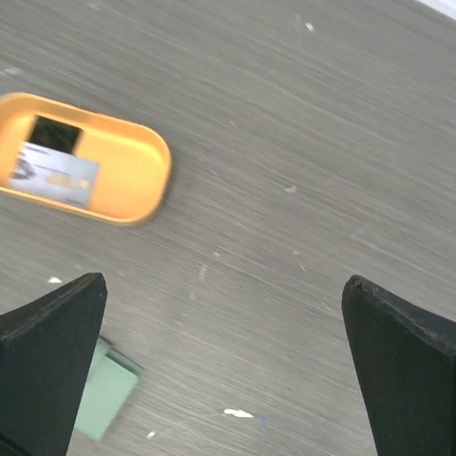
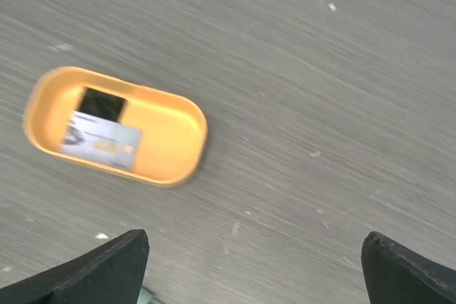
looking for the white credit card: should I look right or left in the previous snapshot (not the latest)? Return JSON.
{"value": "left"}

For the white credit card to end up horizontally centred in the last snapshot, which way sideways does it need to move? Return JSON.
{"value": "right"}

